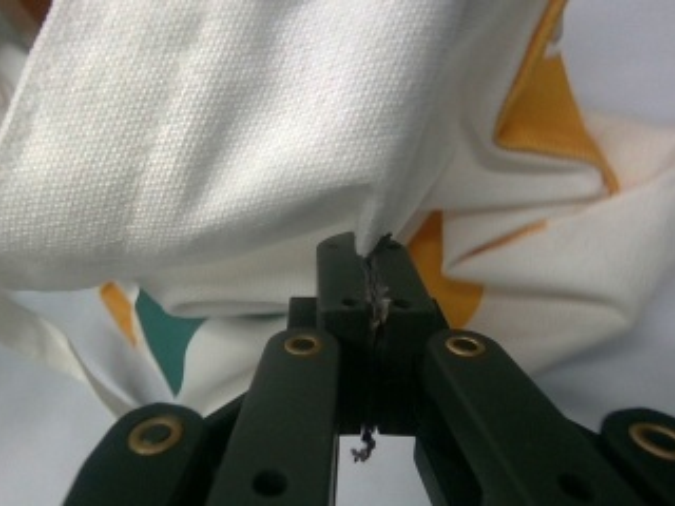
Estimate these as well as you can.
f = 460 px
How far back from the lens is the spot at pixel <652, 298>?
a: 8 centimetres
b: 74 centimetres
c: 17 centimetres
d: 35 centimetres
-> c
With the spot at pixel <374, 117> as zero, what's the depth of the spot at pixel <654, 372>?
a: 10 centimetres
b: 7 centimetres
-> b
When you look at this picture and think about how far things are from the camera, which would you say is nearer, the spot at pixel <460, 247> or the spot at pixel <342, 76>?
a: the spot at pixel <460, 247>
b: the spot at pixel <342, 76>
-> b
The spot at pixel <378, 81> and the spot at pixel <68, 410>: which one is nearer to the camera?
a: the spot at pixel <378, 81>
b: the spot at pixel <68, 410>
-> a
